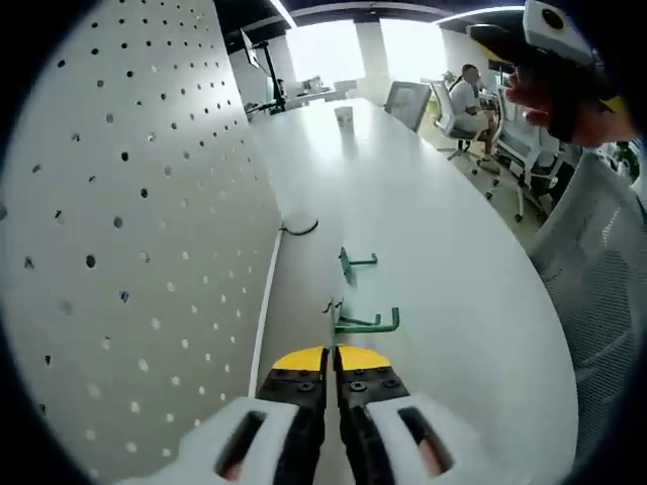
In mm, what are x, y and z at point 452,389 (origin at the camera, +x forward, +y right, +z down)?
(133, 110, 125)

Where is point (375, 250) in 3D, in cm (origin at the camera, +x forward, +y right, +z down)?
(26.7, 6.1, 0.4)

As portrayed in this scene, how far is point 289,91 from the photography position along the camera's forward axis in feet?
9.63

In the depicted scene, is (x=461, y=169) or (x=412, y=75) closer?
(x=461, y=169)

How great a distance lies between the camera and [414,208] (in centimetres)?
31.0

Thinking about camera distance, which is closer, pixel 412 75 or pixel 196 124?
pixel 196 124

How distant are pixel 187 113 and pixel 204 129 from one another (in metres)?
0.03

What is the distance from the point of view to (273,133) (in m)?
0.88

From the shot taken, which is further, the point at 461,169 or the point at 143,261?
the point at 461,169

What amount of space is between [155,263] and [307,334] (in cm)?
15.8

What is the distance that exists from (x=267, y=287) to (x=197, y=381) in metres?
0.15

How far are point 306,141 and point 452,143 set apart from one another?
2582mm

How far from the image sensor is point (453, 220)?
10.81 inches

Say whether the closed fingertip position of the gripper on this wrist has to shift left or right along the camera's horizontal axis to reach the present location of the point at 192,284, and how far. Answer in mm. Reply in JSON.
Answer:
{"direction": "left", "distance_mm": 89}

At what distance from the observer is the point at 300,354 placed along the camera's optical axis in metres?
0.10

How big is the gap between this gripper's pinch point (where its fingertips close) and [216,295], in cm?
8.9

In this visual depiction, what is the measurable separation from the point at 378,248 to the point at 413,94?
749mm

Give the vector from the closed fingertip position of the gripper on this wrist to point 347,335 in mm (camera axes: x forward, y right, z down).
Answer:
(71, 22, 36)

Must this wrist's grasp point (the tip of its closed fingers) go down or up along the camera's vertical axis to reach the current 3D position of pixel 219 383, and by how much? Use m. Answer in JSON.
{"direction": "down", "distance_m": 0.054}

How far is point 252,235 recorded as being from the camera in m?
0.23

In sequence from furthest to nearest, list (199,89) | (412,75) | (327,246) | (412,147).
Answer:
(412,75)
(412,147)
(327,246)
(199,89)

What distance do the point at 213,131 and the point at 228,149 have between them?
0.03 meters

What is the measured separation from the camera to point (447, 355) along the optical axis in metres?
0.16

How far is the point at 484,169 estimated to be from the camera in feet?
5.69

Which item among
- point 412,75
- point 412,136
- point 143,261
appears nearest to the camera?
point 143,261

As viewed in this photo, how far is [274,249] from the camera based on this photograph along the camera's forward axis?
29.1 centimetres

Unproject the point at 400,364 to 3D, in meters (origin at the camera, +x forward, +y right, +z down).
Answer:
(0.164, 0.066, 0.106)
